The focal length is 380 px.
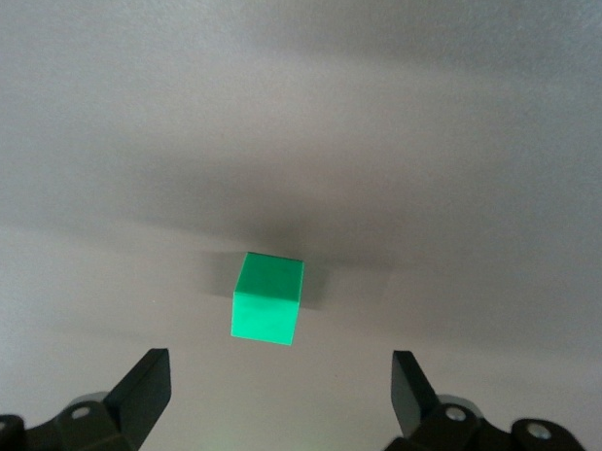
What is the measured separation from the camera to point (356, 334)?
0.251m

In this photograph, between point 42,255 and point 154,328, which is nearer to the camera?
point 42,255

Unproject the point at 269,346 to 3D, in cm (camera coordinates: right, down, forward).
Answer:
(-2.2, 8.6, 26.6)

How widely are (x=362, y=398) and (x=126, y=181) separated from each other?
23.1 cm

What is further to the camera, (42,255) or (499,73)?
(42,255)

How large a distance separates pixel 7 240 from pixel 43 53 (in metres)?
0.128

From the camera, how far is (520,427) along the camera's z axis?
97 millimetres

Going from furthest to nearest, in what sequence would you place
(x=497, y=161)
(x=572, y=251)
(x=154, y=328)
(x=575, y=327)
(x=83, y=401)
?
(x=154, y=328), (x=575, y=327), (x=572, y=251), (x=497, y=161), (x=83, y=401)

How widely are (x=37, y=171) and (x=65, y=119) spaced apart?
0.040 meters

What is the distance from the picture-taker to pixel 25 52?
6.62 inches

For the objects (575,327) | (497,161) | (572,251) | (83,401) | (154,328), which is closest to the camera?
(83,401)

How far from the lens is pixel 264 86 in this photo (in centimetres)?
16.7

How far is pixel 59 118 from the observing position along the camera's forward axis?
0.606 ft

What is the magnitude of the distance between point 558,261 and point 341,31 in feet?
0.550

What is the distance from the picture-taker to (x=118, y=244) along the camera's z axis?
228 millimetres

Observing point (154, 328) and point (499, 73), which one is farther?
point (154, 328)

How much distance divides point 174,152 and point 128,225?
0.060m

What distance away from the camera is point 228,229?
214mm

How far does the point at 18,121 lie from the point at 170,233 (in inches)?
3.60

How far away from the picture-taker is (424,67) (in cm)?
15.6

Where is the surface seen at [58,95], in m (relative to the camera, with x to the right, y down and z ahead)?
(-0.114, -0.061, 0.178)

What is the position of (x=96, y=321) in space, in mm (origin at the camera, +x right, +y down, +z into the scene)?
(-147, 69, 270)

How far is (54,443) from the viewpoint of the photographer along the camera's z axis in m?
0.097
